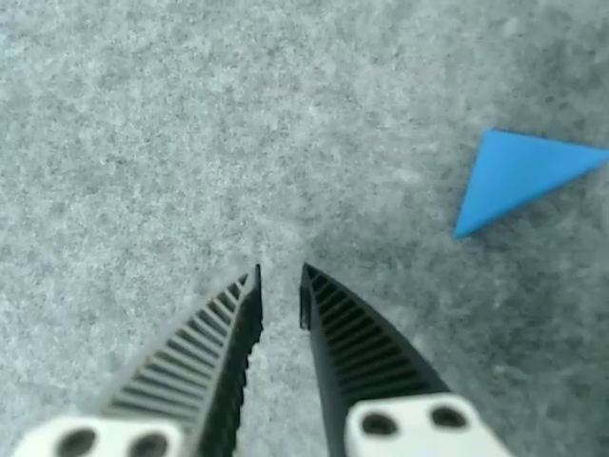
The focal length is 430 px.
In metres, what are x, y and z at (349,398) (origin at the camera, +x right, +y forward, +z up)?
(0.010, 0.079, -0.032)

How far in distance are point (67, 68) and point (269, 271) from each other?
0.11m

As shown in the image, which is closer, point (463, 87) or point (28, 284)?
point (463, 87)

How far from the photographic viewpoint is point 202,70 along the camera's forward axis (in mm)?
151

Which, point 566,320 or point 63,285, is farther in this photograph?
point 63,285

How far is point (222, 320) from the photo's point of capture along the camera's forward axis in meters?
0.10

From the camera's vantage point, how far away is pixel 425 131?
13.1cm

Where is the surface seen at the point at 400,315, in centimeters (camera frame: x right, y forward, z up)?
(3.1, 12.9, -2.7)

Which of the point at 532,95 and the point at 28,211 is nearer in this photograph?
the point at 532,95

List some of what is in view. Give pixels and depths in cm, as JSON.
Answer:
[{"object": "blue triangle", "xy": [518, 176], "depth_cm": 12.1}]

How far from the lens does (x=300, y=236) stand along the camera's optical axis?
0.14 metres

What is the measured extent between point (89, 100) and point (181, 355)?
4.46 inches

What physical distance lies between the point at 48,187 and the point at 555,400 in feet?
0.59

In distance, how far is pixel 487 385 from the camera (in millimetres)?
122

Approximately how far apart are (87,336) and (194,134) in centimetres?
8.0

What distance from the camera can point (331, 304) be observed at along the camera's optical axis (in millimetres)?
105

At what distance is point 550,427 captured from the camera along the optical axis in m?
0.12

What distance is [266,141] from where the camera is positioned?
14.3cm
